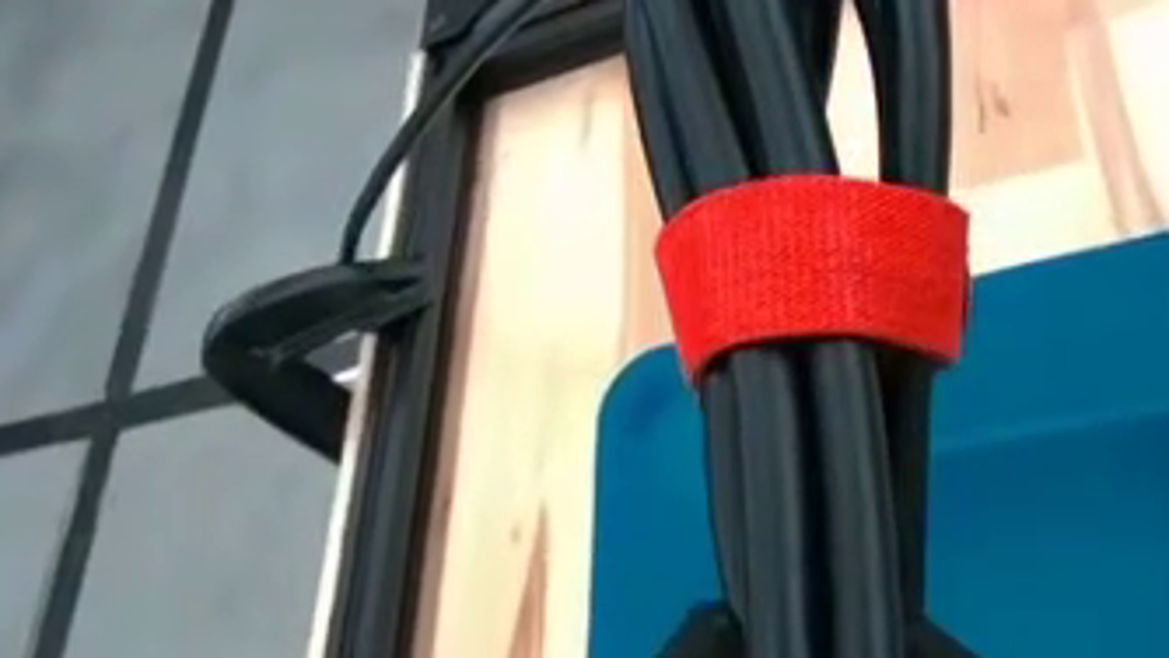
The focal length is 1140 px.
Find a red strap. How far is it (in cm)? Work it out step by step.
Pixel: (803, 257)
Edge pixels: (664, 280), (965, 263)
Apparent span = sqrt((965 - 664)**2 + (280 - 263)**2) = 301 px
True span ~ 2.4 cm
Depth = focal length * true span / apparent span = 1140 * 2.4 / 301 = 9.1 cm
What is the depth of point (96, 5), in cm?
255.1
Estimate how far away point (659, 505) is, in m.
0.30
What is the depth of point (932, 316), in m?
0.09
